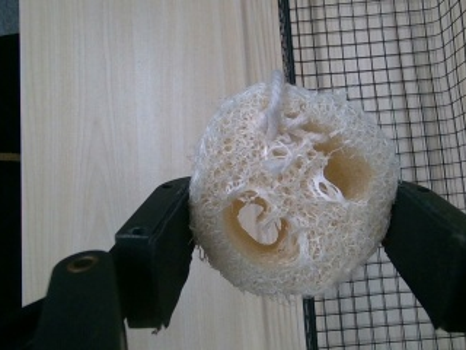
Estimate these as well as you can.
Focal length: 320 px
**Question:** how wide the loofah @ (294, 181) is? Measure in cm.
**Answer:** Approx. 5.6 centimeters

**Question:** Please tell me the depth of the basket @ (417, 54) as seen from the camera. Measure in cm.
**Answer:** Approx. 28.6 centimeters

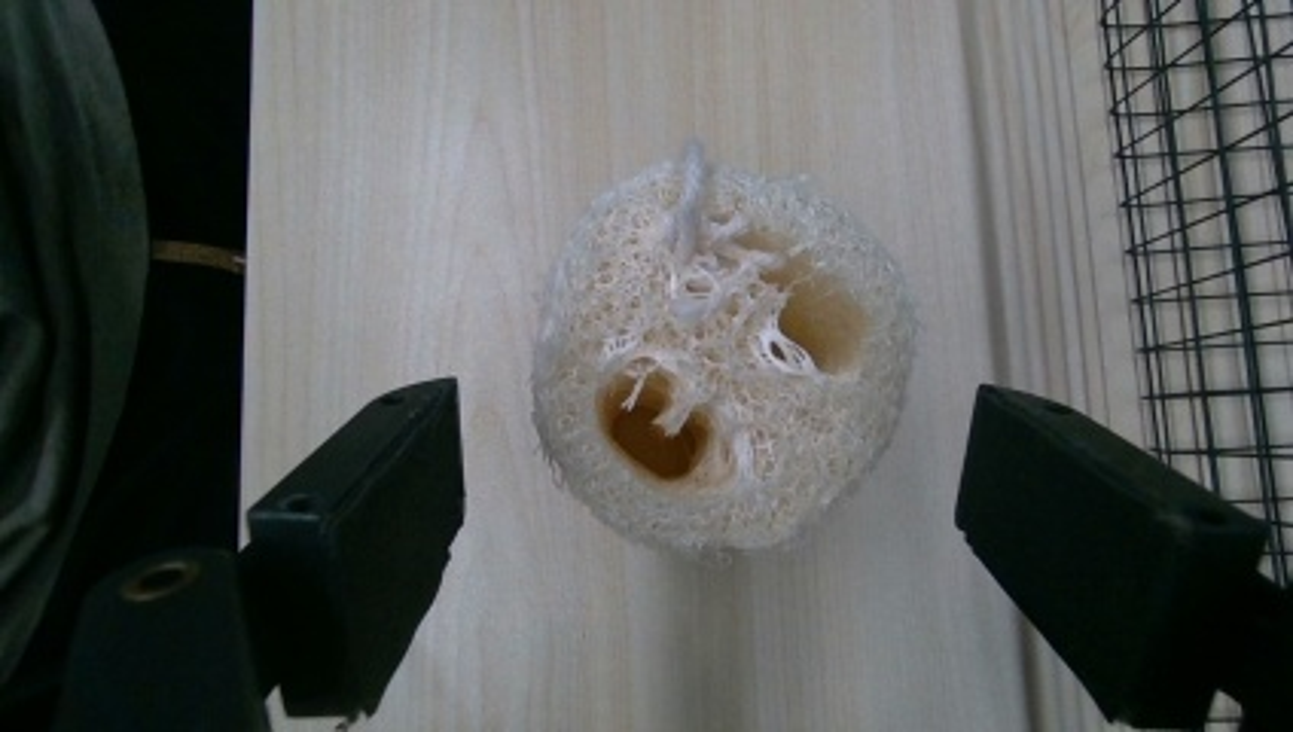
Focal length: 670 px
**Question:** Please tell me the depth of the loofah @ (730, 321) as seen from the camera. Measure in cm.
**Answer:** Approx. 9.9 centimeters

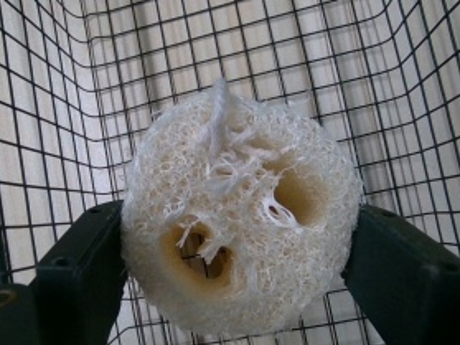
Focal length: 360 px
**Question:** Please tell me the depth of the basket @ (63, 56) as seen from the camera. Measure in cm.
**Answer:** Approx. 18.7 centimeters

